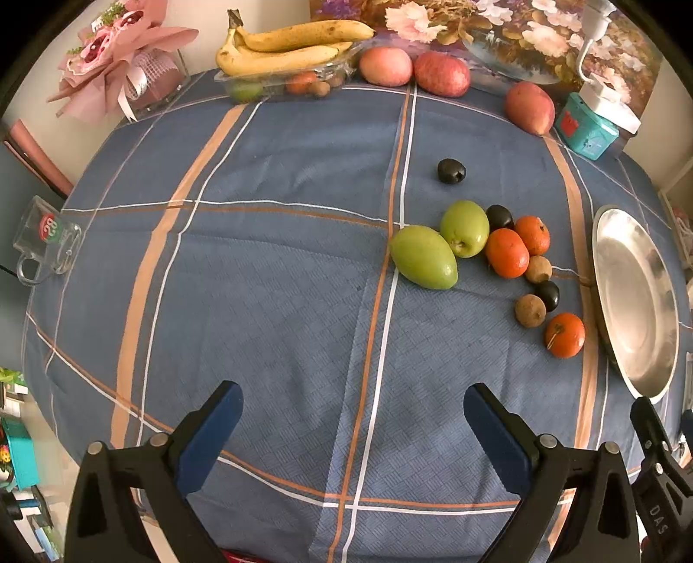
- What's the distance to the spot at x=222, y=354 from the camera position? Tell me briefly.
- Looks like 0.178 metres.
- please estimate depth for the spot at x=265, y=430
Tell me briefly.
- The spot at x=265, y=430 sits about 0.162 metres away.
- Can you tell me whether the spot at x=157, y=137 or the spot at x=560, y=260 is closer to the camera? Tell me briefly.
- The spot at x=560, y=260 is closer.
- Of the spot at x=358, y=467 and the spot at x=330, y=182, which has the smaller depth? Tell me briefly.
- It looks like the spot at x=358, y=467 is nearer.
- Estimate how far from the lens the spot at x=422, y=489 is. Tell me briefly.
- Somewhere near 0.146 metres.
